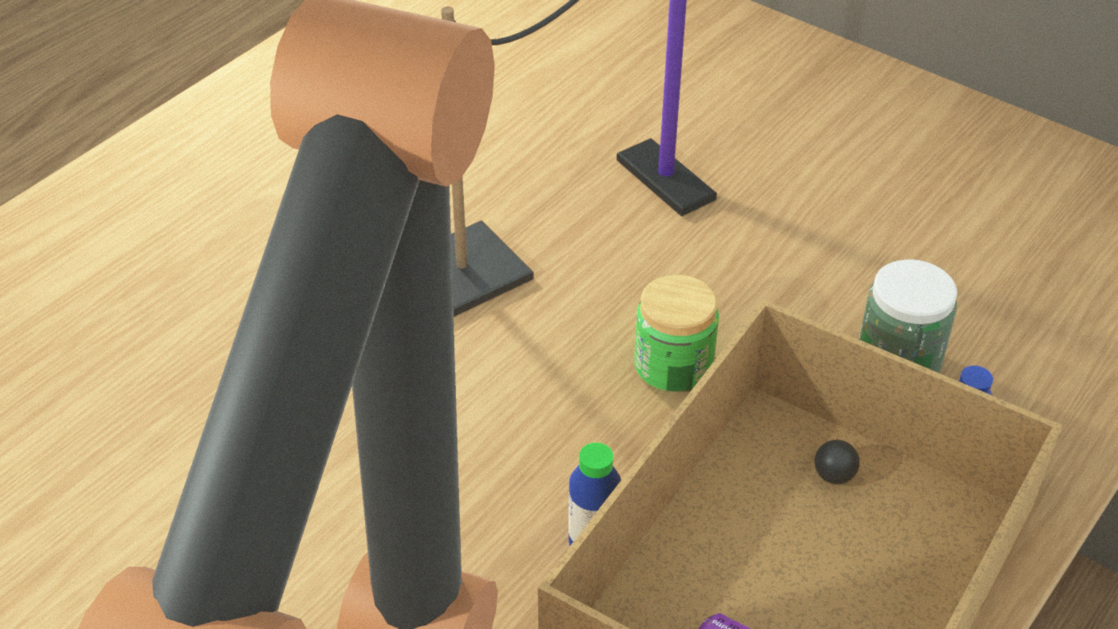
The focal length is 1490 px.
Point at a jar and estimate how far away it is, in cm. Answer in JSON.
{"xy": [911, 312], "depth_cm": 144.6}
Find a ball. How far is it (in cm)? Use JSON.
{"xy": [837, 461], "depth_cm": 141.0}
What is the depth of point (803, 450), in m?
1.468
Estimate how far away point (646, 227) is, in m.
1.708
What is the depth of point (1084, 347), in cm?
157.4
